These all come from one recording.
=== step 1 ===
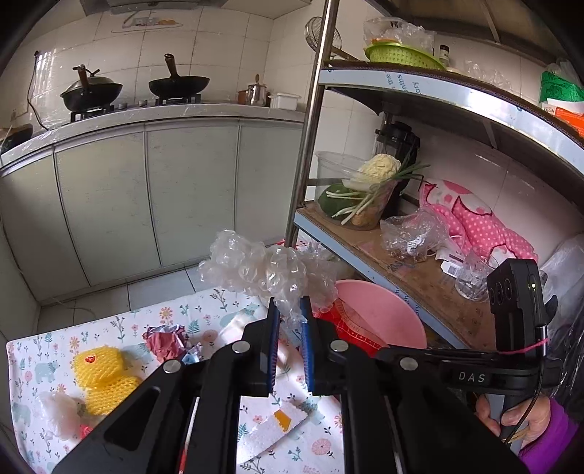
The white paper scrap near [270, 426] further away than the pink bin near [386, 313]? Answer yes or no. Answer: no
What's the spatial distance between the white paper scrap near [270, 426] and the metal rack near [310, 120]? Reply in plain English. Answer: Best guess: 60 centimeters.
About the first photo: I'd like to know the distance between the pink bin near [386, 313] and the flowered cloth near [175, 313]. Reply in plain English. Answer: That's roughly 39 centimeters.
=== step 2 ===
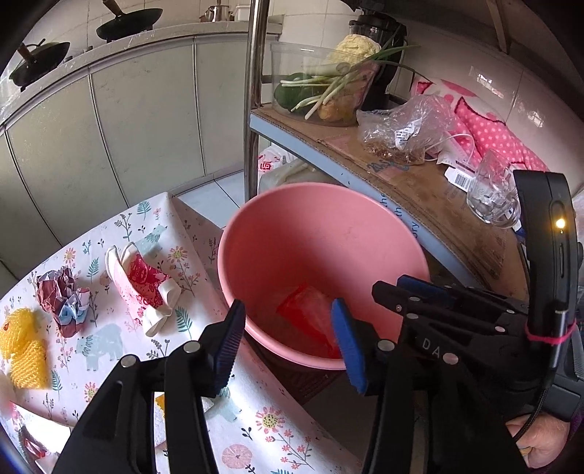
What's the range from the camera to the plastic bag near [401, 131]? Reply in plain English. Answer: Its depth is about 25 centimeters.
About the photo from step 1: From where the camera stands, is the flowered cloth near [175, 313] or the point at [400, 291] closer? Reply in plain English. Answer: I'd say the flowered cloth near [175, 313].
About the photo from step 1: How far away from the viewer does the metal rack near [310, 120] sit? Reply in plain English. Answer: Depth: 50 centimeters.
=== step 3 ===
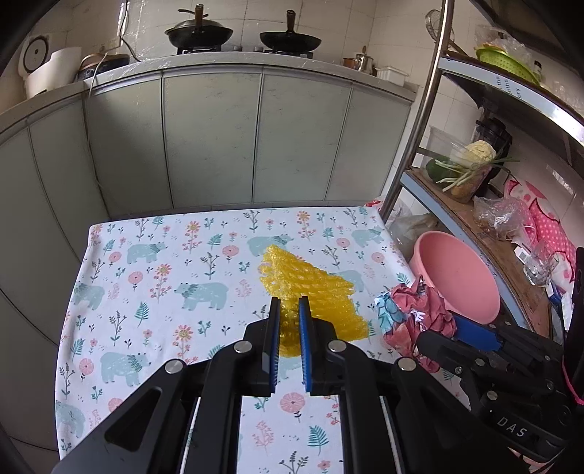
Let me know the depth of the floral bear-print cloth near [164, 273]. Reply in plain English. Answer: It's roughly 26 centimeters from the lens.
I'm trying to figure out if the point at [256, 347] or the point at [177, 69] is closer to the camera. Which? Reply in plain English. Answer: the point at [256, 347]
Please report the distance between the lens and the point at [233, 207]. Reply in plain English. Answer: The camera is 110 centimeters from the point at [233, 207].
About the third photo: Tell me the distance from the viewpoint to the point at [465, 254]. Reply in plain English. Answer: 40 centimeters.
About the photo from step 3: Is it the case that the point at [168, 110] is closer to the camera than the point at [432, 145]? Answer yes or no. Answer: no
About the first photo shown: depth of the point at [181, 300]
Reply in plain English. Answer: 32 centimeters from the camera.
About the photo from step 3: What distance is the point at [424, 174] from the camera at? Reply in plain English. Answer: It's 54 centimeters away.
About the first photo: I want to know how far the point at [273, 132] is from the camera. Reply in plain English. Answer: 94 centimeters, roughly.
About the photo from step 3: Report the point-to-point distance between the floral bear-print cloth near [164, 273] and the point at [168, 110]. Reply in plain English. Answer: approx 77 centimeters
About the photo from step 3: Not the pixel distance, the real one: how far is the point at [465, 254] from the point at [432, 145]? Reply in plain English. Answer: Straight line: 31 centimeters.
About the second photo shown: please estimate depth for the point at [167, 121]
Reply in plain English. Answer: 68 centimeters from the camera.
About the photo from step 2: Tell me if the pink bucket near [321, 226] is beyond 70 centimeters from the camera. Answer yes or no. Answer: no
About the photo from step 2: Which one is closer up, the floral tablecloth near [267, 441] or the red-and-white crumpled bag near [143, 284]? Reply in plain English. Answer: the floral tablecloth
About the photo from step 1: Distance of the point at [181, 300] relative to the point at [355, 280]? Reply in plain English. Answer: ~31 centimeters
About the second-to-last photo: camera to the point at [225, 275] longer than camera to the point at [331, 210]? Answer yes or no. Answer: no
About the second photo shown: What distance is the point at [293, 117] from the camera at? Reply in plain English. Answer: The depth is 37 centimeters.
